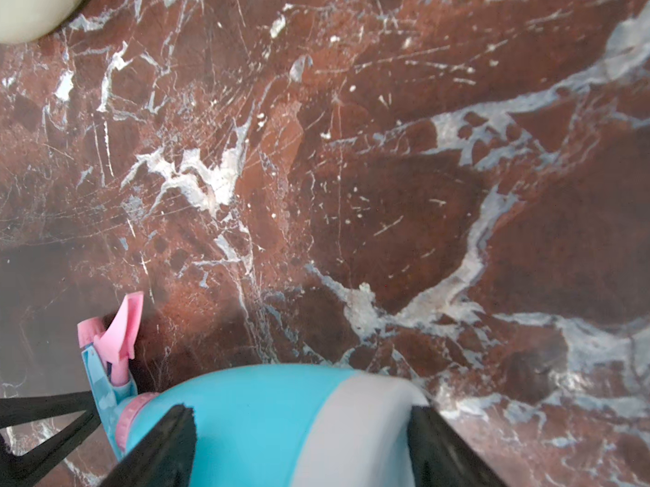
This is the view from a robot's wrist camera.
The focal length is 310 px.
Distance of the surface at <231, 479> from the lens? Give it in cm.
~8.1cm
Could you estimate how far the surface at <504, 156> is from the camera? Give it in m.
~0.121m
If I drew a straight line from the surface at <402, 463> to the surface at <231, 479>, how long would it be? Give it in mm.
~47mm
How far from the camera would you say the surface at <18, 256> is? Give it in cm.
~22.2cm
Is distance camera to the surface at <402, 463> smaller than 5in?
yes
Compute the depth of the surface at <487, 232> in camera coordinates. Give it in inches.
~4.9in
